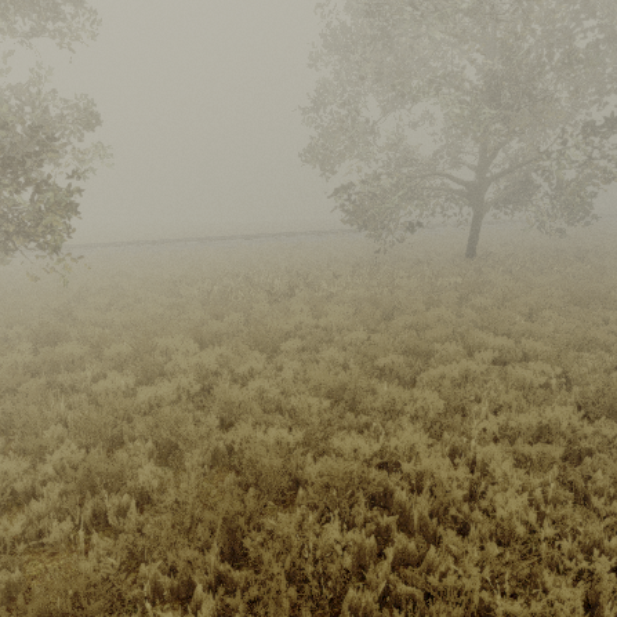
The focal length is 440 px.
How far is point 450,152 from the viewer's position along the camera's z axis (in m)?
23.1

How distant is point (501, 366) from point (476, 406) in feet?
7.64

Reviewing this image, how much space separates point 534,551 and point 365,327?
22.2 feet

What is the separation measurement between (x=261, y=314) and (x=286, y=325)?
5.80 feet

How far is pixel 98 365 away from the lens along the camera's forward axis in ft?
26.6

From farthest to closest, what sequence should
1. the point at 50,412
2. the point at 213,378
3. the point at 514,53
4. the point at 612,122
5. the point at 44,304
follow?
the point at 612,122 → the point at 514,53 → the point at 44,304 → the point at 213,378 → the point at 50,412

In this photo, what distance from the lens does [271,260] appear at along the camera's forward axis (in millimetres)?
22086

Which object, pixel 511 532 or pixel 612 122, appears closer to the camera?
pixel 511 532

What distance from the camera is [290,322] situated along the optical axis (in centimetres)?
1075

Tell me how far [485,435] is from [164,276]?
13.8m

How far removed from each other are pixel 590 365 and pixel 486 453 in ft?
12.6

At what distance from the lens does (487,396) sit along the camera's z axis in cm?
752

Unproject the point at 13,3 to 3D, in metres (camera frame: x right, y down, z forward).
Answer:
(-7.10, -7.30, 10.10)

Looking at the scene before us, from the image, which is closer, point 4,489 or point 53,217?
point 4,489

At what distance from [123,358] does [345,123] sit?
48.8 feet

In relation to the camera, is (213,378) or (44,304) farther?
(44,304)

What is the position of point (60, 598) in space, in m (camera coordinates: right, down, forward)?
(-1.82, 2.13, 2.98)

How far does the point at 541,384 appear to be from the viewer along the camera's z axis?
24.7 feet

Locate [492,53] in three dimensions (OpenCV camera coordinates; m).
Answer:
(7.08, -10.02, 18.73)

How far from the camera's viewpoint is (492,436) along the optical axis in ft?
19.7

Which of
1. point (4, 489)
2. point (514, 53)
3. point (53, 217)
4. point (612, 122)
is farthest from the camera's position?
point (612, 122)

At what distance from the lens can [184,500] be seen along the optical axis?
4.50m

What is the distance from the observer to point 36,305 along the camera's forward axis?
44.2 feet
